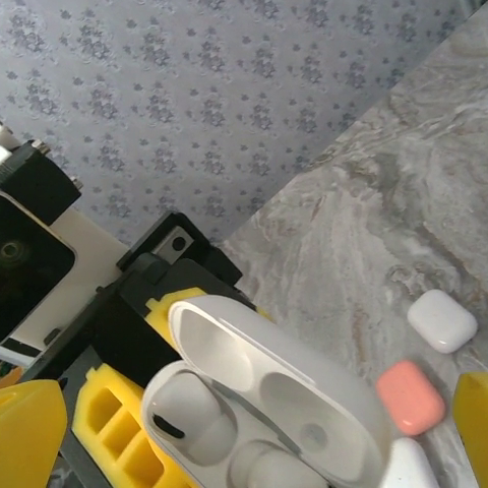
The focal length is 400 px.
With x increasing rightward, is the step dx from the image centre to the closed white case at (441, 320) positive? Yes
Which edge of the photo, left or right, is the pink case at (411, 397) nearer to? Right
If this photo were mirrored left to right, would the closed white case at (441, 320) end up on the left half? Yes
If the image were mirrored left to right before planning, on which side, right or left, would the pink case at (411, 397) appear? Left
